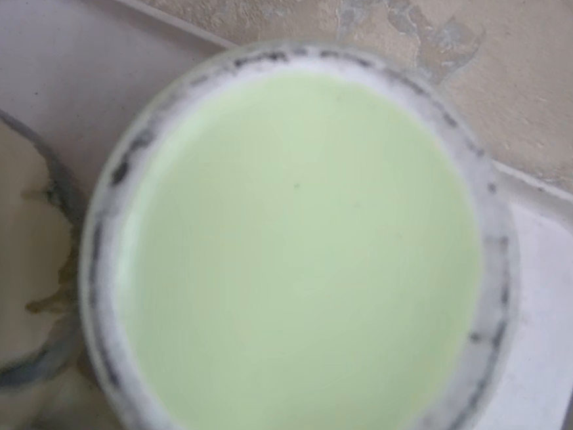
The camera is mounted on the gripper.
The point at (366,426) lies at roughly 51 mm from the camera.
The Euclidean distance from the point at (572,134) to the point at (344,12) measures 96 mm.
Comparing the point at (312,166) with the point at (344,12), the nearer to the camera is the point at (312,166).
